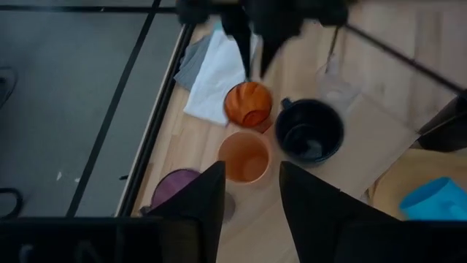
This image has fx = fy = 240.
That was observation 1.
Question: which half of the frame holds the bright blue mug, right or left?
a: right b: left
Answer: a: right

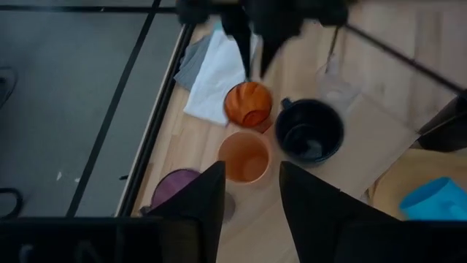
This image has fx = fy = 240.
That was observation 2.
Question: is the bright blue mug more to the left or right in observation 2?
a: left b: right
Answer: b: right

